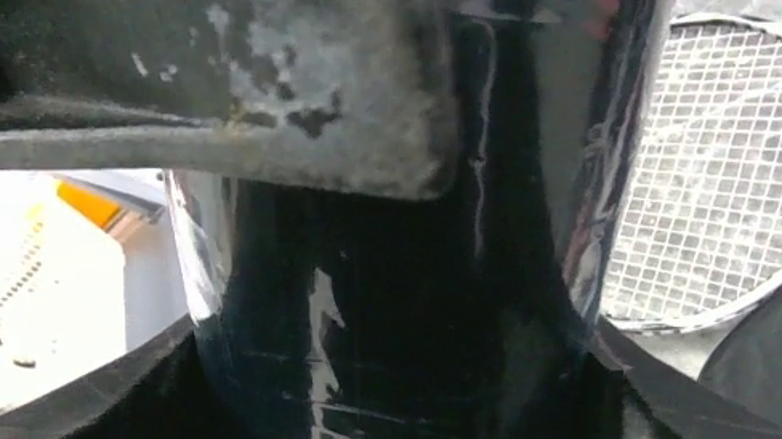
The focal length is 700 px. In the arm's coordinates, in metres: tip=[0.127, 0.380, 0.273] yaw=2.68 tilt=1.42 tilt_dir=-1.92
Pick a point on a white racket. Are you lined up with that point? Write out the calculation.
White racket: at (749, 177)
Where the gripper would land if lowered vertically: (407, 313)
Gap right in the image ~ 0.038 m
Gap up in the image ~ 0.155 m
Image right, in the arm's axes = (cos(yaw), sin(yaw)) = (cos(2.68), sin(2.68)) = (-0.895, 0.445)
Image up, in the arm's axes = (-sin(yaw), cos(yaw)) = (-0.445, -0.895)
Move = gap right * image right + gap up * image up = 0.038 * (-0.895, 0.445) + 0.155 * (-0.445, -0.895) = (-0.103, -0.122) m
Target = tip + move = (0.127, 0.380) + (-0.103, -0.122) = (0.024, 0.258) m
Distance to move = sqrt((-0.103)**2 + (-0.122)**2) = 0.160 m
Lined up (within 0.02 m)? 0.160 >= 0.02, so no
